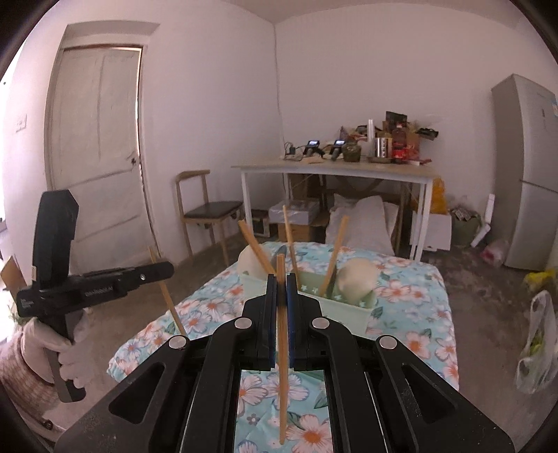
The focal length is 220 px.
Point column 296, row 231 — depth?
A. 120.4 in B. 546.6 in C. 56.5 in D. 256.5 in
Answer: C. 56.5 in
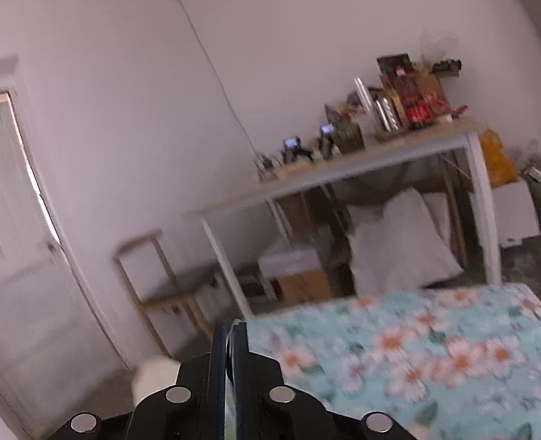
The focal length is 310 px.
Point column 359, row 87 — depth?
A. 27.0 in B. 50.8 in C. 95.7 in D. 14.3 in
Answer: B. 50.8 in
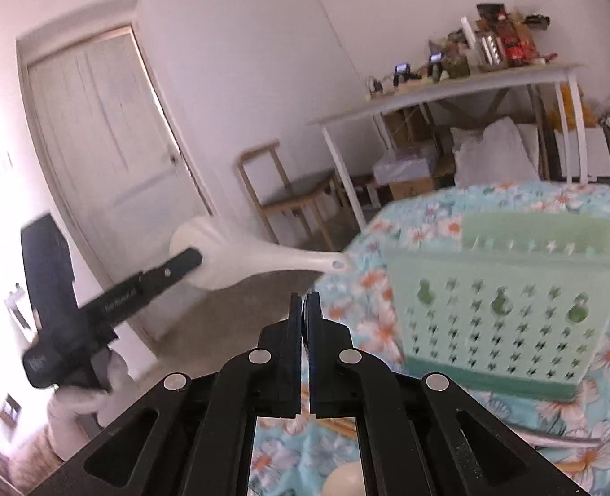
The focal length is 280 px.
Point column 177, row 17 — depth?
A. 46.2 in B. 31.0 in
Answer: A. 46.2 in
